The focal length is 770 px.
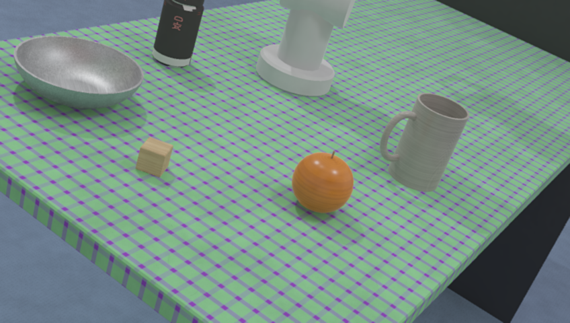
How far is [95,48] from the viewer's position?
3.466 feet

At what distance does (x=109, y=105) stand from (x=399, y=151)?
1.288 feet

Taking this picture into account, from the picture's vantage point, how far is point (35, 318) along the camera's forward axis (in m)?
1.663

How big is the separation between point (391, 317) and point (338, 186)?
6.75 inches

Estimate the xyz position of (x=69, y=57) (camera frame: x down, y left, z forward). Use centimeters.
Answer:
(-14.1, 29.3, 104.7)

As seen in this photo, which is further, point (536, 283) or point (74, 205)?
point (536, 283)

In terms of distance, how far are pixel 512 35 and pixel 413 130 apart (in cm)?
104.2

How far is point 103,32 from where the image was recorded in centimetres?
120.7

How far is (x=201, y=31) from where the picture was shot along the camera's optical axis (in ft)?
4.385

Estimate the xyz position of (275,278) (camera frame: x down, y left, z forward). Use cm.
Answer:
(12.0, 1.0, 78.9)

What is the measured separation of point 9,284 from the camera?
68.08 inches

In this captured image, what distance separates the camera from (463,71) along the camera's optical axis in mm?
1576

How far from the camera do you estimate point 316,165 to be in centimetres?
89.4

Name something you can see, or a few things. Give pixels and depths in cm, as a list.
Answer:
- bowl (77, 71): 104.5 cm
- mug (425, 141): 102.2 cm
- cube (154, 157): 87.9 cm

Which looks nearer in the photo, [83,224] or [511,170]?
[83,224]

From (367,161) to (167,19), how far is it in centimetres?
36.0

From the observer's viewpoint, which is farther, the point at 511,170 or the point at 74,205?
the point at 511,170

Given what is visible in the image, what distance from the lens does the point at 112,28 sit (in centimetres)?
123.1
